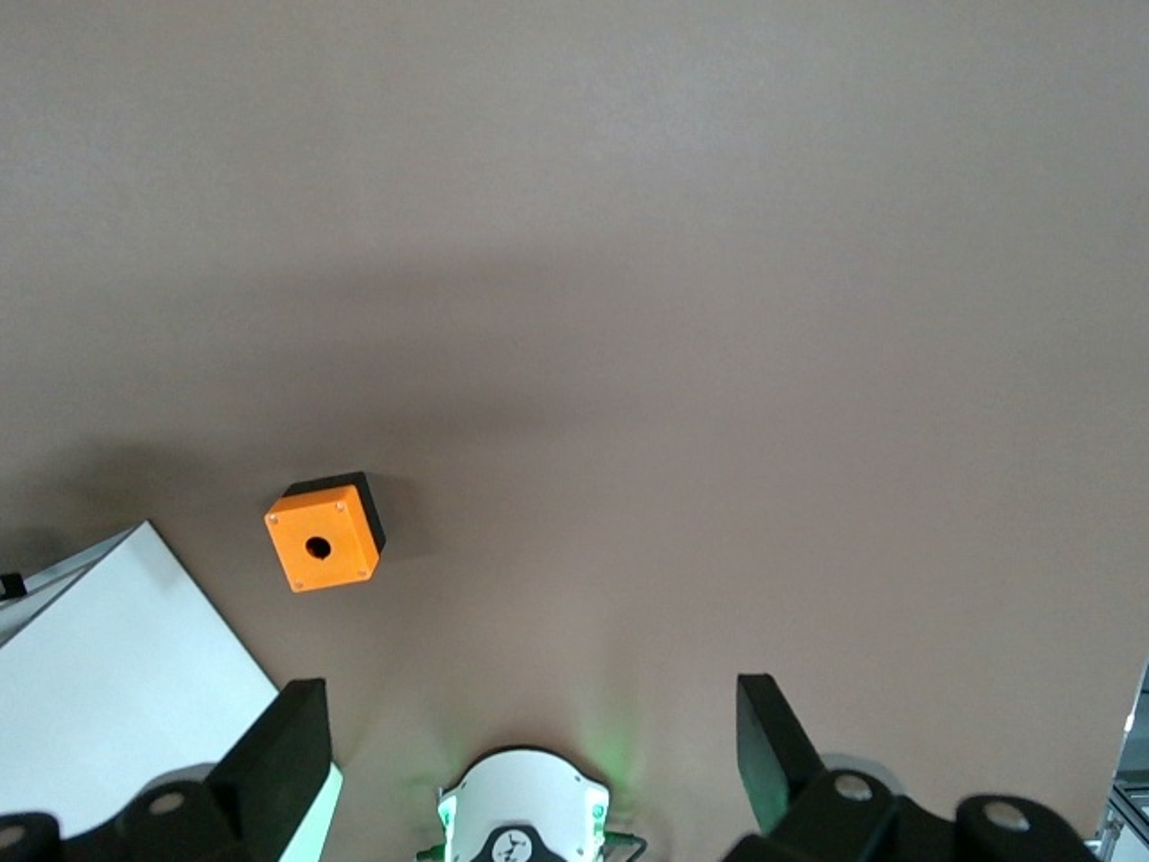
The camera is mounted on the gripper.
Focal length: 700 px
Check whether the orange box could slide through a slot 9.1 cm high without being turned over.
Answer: Yes
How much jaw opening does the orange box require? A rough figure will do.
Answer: Approximately 9 cm.
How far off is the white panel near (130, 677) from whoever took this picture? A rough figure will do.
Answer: Around 55 cm.
